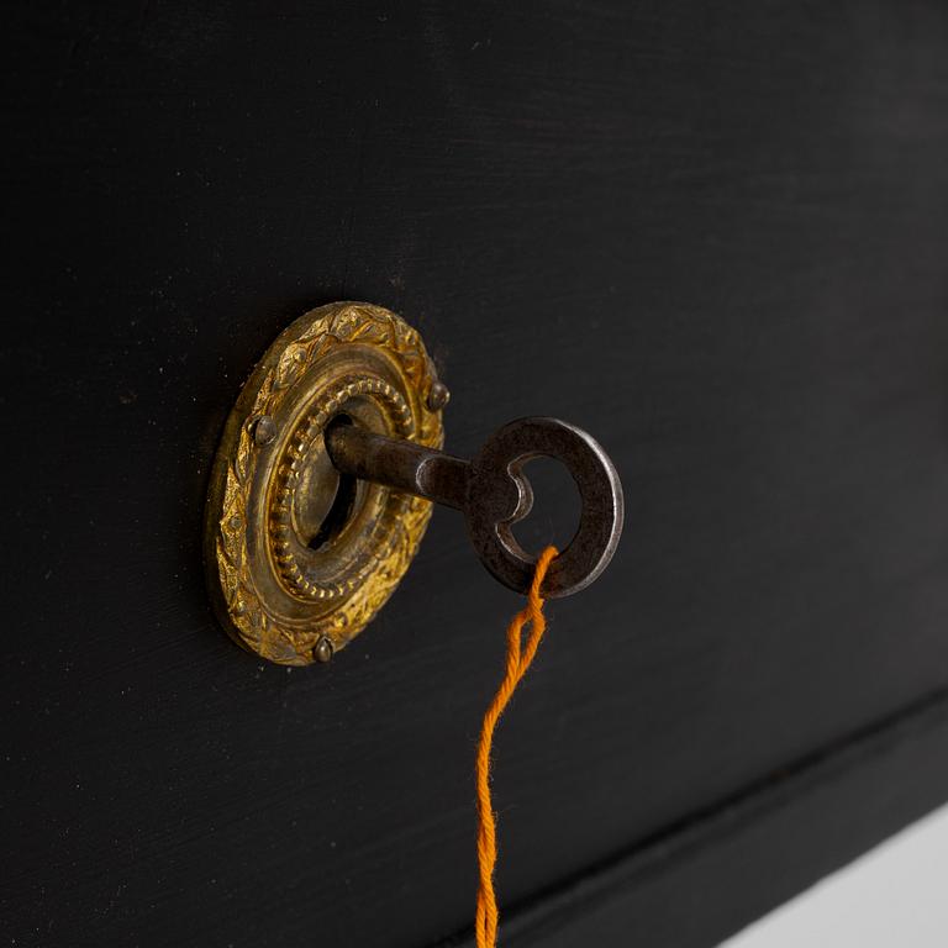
Give an estimate of the distance between the spot at pixel column 751, row 245 and the decorative brass plate at column 299, row 498. 12.8 cm
From the camera, how far is the metal key at column 501, row 493? 27.8 cm
Which of the decorative brass plate at column 299, row 498 and the spot at pixel column 658, row 578 is the camera farther from? the spot at pixel column 658, row 578
From this vantage point, how far off is the keyhole at column 337, row 501? 30.9 cm
What's the camera's distance to the spot at pixel column 479, row 114? 31.9 cm
Depth reading at the spot at pixel column 674, row 275? 37.0 cm
